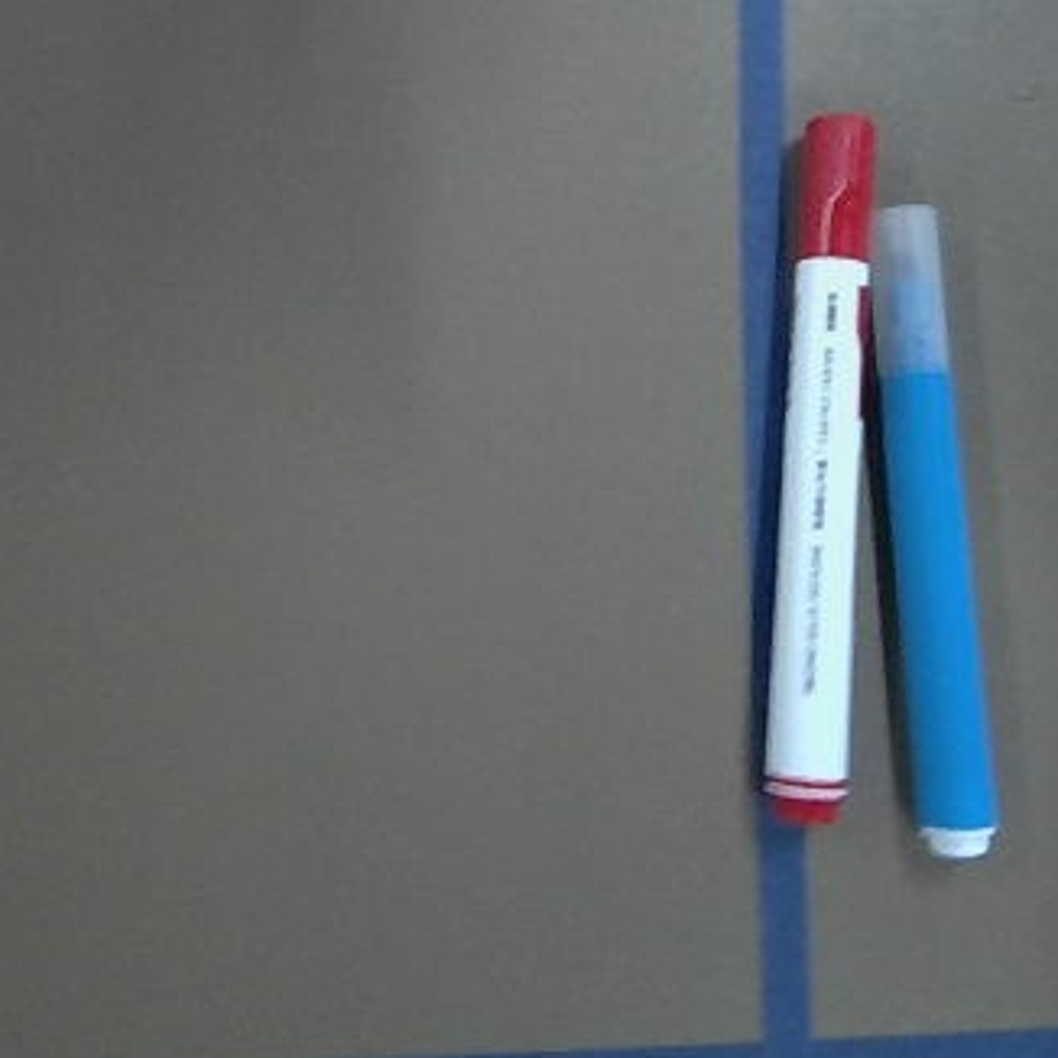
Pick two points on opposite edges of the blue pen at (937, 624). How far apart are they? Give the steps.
Real span ≈ 13.1 cm
Endpoints: (893, 210), (962, 859)
Apparent span = √((962 − 893)² + (859 − 210)²) = 653 px
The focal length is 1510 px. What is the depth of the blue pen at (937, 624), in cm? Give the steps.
Depth = focal length × real span ÷ apparent span = 1510 × 13.1 ÷ 653 = 30.3 cm
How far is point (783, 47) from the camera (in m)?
0.328
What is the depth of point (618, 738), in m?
0.298
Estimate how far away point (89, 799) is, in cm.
27.8
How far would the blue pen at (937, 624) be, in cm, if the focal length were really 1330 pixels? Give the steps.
Depth = focal length × real span ÷ apparent span = 1330 × 13.1 ÷ 653 = 26.7 cm
